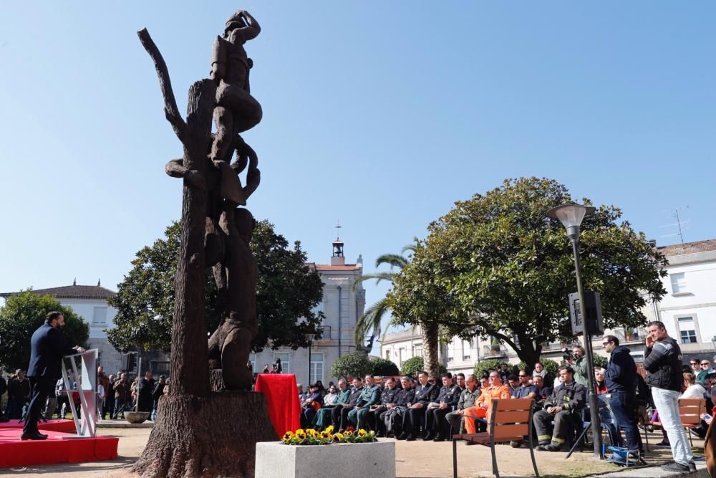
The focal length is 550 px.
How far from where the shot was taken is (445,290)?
2125cm

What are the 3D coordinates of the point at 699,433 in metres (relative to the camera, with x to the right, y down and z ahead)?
(5.92, 3.37, 9.57)

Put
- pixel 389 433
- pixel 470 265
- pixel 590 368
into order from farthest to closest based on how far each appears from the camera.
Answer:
pixel 470 265
pixel 389 433
pixel 590 368

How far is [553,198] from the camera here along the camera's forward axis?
21.8 m

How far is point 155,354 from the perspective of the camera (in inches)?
1916

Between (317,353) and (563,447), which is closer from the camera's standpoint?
(563,447)

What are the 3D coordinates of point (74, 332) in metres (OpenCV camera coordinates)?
(-21.84, 7.16, 42.50)

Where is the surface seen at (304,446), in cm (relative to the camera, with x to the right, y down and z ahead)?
(-44, 170, 451)

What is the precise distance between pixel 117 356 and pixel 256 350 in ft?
83.7

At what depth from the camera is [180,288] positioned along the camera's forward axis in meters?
6.91

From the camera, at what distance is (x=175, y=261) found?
24844mm

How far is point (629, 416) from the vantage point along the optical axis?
7676mm

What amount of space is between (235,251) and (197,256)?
2.35 ft

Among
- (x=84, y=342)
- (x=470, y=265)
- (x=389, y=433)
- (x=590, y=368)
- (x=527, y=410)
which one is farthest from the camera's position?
(x=84, y=342)

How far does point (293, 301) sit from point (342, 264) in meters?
24.6

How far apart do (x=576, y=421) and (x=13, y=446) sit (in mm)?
8565

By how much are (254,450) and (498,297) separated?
548 inches

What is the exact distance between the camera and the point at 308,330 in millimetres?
26312

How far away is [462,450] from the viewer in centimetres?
959

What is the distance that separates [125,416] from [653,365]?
16767 mm

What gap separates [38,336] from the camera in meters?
8.02

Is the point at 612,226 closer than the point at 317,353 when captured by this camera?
Yes
